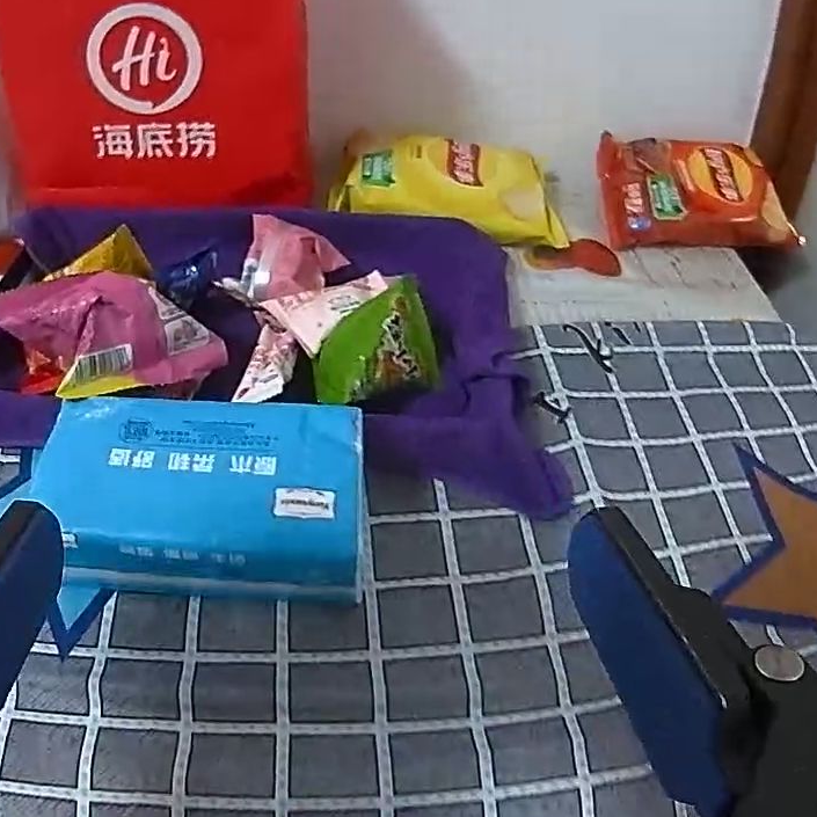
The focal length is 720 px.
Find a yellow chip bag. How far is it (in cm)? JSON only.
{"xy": [415, 176], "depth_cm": 55.7}
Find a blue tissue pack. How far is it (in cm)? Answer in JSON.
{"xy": [234, 501], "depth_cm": 30.5}
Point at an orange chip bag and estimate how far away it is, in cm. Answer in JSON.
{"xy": [665, 192], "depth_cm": 55.8}
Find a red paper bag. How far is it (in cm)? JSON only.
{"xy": [151, 41], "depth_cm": 46.3}
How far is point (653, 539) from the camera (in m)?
0.342
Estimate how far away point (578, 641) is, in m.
0.303
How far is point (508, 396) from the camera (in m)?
0.383
